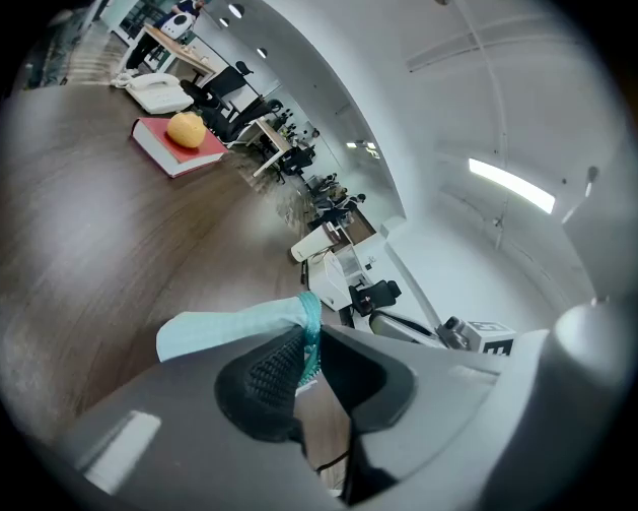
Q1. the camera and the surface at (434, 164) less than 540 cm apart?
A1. yep

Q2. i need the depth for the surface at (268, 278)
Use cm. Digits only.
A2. 39.3

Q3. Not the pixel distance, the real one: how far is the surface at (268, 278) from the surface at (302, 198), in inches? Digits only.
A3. 190.5

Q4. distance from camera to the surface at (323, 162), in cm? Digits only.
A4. 511.5

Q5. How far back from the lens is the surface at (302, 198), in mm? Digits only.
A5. 4809

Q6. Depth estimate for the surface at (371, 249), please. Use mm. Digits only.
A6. 3494

